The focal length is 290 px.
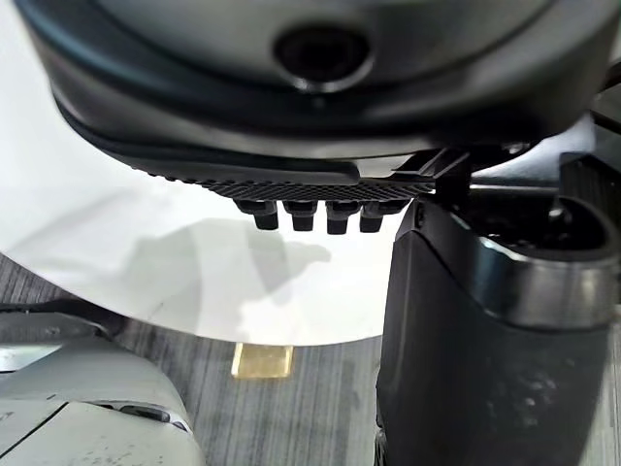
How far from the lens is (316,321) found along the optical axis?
0.272m

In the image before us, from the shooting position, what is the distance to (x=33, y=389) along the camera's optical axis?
0.559ft

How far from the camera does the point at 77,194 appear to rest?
203mm

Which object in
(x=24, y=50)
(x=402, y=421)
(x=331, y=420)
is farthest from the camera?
(x=331, y=420)

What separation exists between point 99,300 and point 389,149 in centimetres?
23.8

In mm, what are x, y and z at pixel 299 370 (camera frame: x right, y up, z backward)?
(-58, -307, -735)

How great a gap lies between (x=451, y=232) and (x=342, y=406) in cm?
83.2

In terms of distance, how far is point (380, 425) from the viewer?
8.2cm

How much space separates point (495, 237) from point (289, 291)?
0.228 metres

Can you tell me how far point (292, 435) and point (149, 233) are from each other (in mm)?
690

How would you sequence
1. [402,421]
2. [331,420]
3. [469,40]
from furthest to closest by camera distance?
1. [331,420]
2. [402,421]
3. [469,40]

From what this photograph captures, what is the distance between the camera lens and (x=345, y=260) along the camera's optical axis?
0.934 ft

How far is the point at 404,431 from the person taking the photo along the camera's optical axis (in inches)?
2.52

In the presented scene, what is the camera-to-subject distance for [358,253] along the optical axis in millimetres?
290

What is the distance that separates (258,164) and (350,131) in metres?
0.020

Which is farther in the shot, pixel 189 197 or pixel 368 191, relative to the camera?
pixel 189 197

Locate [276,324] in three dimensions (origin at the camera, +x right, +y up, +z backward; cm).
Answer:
(-4.1, -6.7, -25.7)

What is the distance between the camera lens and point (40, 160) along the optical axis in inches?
7.67

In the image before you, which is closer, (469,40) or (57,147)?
(469,40)

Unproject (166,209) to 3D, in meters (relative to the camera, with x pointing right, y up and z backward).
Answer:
(-0.121, 0.031, -0.226)

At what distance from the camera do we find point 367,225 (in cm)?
13.6

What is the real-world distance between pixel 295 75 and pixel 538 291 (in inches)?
1.81
